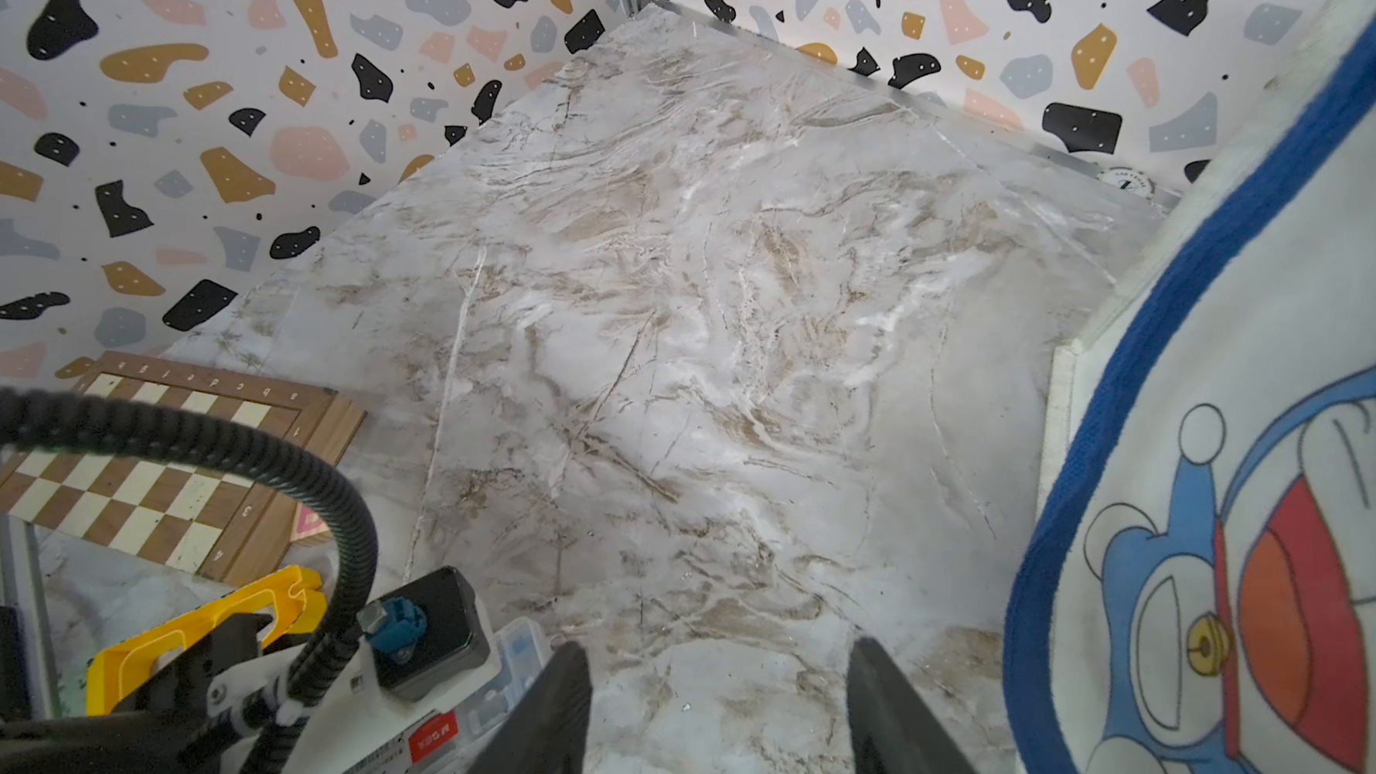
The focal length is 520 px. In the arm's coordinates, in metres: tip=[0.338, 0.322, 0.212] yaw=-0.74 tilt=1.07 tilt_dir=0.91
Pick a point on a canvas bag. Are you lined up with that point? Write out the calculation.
Canvas bag: pixel (1312, 272)
Spot straight below the gripper: (778, 723)
Error right in the image ≈ 0.152 m
Error up in the image ≈ 0.084 m
Image right, in the arm's axes = (cos(yaw), sin(yaw)) = (cos(-0.74), sin(-0.74)) = (0.738, -0.674)
Image up, in the arm's axes = (-sin(yaw), cos(yaw)) = (0.674, 0.738)
Move = error right * image right + error up * image up = 0.152 * (0.738, -0.674) + 0.084 * (0.674, 0.738) = (0.169, -0.040) m
Goal = tip + move = (0.338, 0.322) + (0.169, -0.040) = (0.507, 0.282) m
Length of the move = sqrt(0.169^2 + (-0.040)^2) = 0.174 m
Lined up (within 0.02 m)? 0.174 >= 0.02, so no
